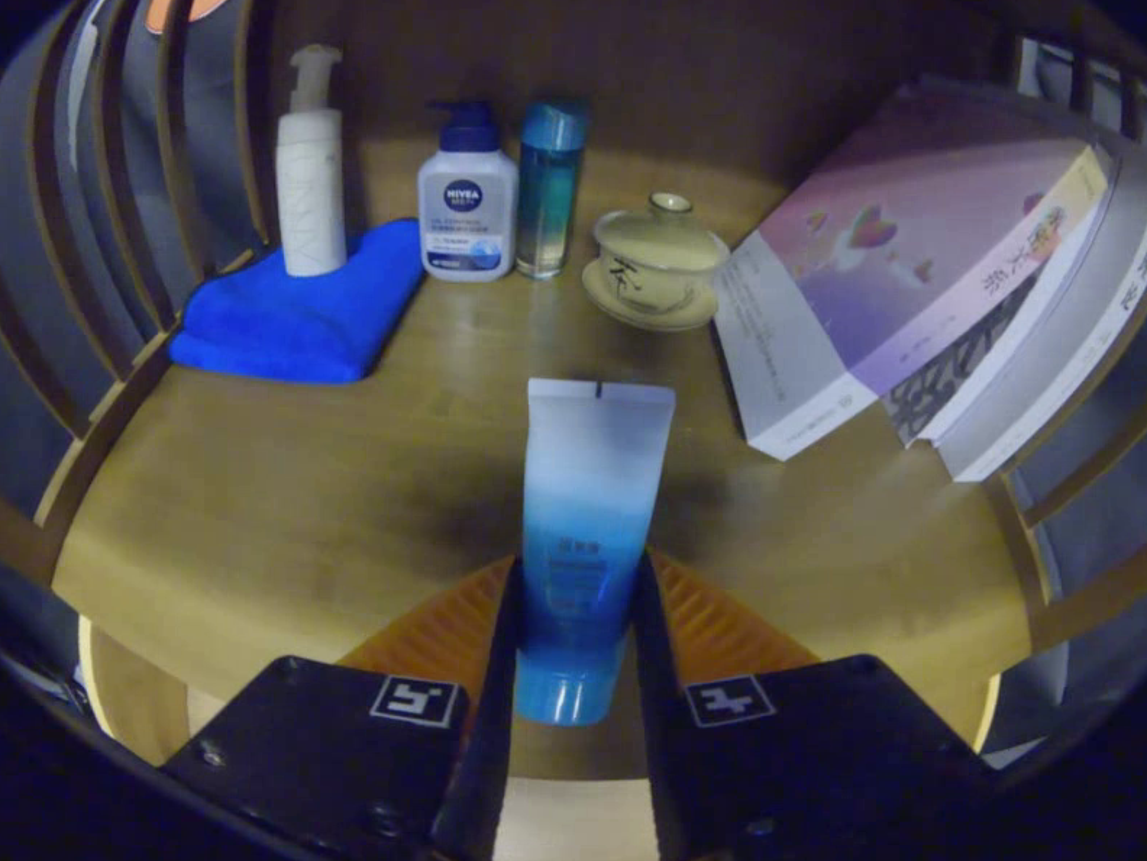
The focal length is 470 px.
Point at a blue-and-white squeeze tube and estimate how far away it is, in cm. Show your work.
Position in the image: (587, 499)
Edges: (523, 551), (641, 556)
Size in pixels = sqrt((641 - 523)^2 + (556 - 551)^2) = 118 px
Real size ≈ 3.1 cm
Depth = focal length * real size / size in pixels = 470 * 3.1 / 118 = 12.3 cm
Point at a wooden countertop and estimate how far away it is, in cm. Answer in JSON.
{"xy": [299, 499], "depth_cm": 17.4}
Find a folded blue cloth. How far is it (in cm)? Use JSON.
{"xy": [299, 313], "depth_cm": 22.6}
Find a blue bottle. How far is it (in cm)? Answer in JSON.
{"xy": [551, 187], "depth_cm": 26.7}
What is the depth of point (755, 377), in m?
0.233
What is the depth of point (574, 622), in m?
0.115
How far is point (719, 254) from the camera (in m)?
0.259
